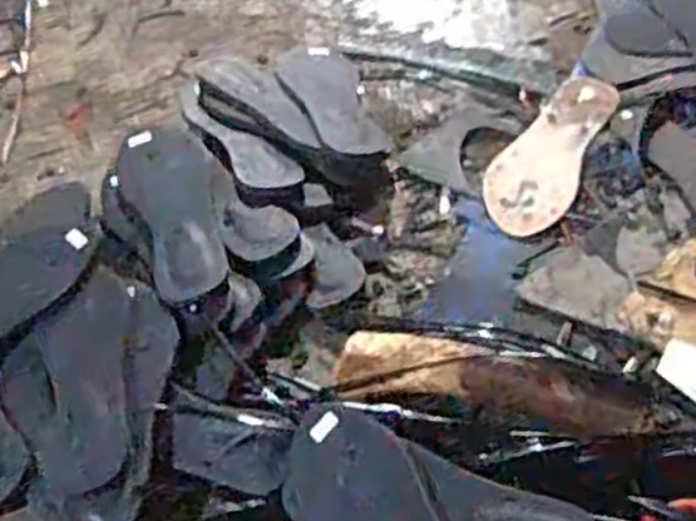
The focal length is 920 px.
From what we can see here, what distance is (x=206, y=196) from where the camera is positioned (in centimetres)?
91.5

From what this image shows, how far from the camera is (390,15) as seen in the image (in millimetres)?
1137

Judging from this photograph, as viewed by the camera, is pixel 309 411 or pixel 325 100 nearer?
pixel 309 411

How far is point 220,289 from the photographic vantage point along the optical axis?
86.1cm

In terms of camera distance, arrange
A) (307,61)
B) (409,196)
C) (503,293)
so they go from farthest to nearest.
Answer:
(307,61) → (409,196) → (503,293)

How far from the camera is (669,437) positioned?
0.71 metres

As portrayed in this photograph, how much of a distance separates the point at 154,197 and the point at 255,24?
1.176ft

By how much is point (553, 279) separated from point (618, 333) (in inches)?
3.27

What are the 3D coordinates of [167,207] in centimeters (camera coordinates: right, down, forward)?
(-17.6, -5.2, 90.4)

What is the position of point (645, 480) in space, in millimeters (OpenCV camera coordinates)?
(230, 171, 701)

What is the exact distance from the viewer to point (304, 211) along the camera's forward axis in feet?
3.04

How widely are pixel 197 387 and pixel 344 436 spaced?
147mm

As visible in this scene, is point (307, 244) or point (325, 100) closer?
point (307, 244)

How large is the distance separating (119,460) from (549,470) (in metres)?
0.36

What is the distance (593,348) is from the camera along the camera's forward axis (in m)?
0.80

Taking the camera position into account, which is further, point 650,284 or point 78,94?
point 78,94

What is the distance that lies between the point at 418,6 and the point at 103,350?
0.59m

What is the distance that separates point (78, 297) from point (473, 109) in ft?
1.53

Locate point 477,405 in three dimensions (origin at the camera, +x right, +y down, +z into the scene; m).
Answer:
(0.107, 0.120, 0.758)

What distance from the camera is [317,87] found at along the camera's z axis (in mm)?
1036

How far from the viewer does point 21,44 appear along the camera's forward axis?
122.0 centimetres

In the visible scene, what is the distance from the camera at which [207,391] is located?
80.7cm

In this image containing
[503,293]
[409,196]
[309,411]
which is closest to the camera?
[309,411]
